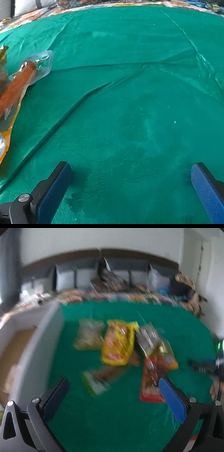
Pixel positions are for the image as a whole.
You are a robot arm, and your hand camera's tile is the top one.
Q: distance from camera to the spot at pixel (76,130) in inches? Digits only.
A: 5
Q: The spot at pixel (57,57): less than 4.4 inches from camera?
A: no
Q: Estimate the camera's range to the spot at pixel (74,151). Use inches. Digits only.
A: 5
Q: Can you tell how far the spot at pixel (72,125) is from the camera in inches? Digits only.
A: 5
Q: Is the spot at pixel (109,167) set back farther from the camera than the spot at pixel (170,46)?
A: no
